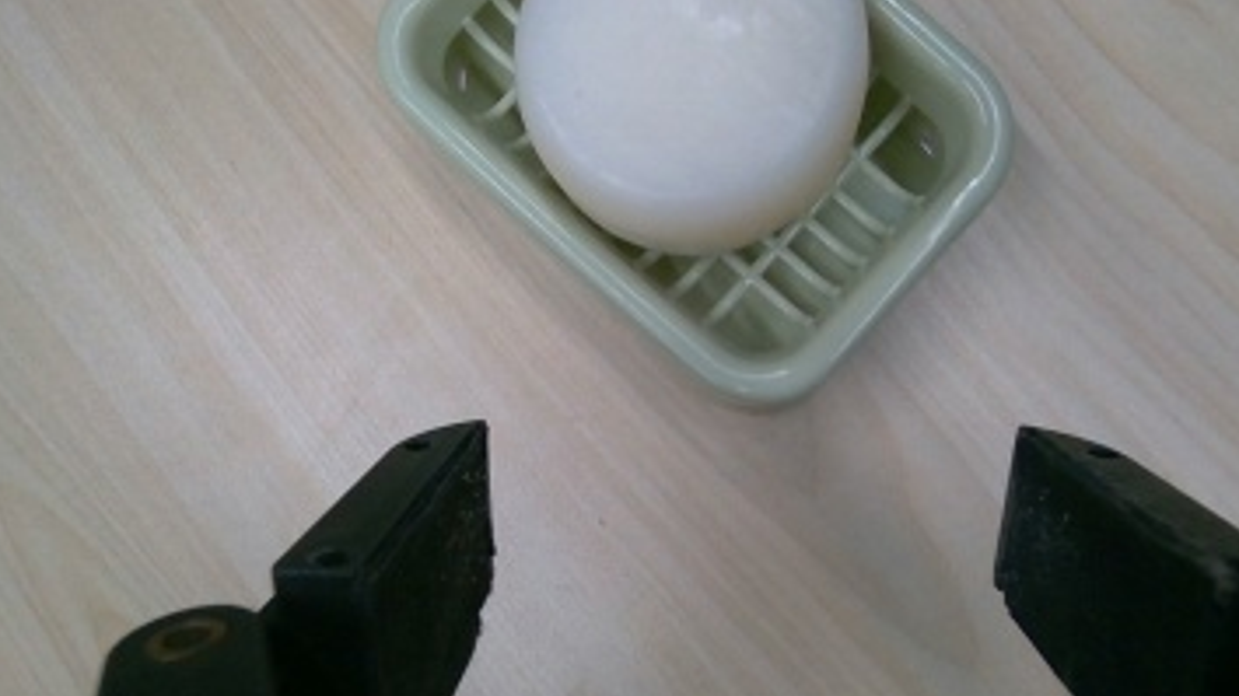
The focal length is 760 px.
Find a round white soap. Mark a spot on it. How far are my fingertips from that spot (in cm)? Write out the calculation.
Where the fingertips would meet: at (730, 456), depth ≈ 11.2 cm
Round white soap: at (691, 89), depth ≈ 13.2 cm
Ahead = object depth - fingertip depth = 13.2 - 11.2 = 2.0 cm
Right of the fingertips ≈ -0.5 cm
Down from the fingertips ≈ -6.3 cm
Straight-line distance = √(ahead² + right² + down²) = √(2.0² + (-0.5)² + (-6.3)²) = 6.6 cm
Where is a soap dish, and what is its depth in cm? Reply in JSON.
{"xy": [757, 313], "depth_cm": 17.0}
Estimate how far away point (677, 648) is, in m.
0.186
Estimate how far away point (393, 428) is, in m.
0.191
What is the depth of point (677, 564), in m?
0.186
